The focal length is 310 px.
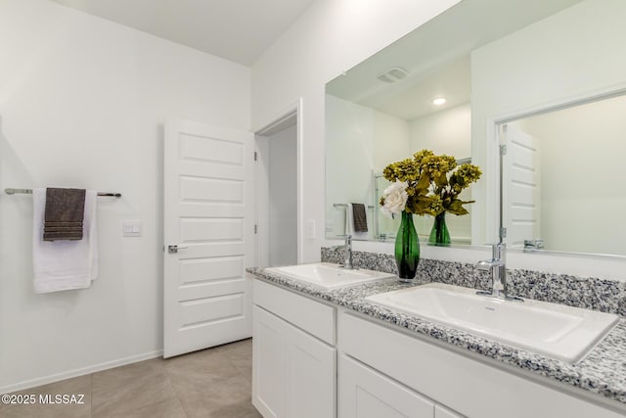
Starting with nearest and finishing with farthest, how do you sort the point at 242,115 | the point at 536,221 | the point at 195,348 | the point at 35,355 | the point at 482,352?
the point at 482,352 < the point at 536,221 < the point at 35,355 < the point at 195,348 < the point at 242,115

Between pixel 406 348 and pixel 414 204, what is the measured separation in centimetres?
65

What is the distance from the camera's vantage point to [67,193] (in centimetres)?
216

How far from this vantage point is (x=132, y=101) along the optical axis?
2525mm

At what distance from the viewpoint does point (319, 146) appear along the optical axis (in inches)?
84.3

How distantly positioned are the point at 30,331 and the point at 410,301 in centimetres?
252

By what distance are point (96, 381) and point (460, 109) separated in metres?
2.82

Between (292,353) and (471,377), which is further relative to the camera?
(292,353)

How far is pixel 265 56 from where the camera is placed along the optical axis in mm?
2857

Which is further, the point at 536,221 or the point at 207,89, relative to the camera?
the point at 207,89

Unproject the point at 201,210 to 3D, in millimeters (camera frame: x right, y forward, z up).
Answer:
(-956, 2674, -17)

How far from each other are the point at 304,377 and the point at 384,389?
458mm

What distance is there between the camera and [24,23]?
83.9 inches

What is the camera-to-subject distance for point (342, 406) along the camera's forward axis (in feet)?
3.51

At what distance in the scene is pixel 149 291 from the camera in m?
2.56

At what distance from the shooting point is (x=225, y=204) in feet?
9.21

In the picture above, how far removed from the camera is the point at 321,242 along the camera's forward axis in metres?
2.12

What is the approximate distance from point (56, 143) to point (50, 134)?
67mm

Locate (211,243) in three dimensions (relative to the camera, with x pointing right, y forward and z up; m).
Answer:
(-0.89, 2.73, -0.30)

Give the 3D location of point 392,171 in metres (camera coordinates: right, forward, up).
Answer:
(0.36, 1.39, 0.17)

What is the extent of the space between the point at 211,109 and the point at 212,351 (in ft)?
7.13

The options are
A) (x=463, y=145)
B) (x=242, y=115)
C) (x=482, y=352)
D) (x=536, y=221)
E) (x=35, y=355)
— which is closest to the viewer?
(x=482, y=352)
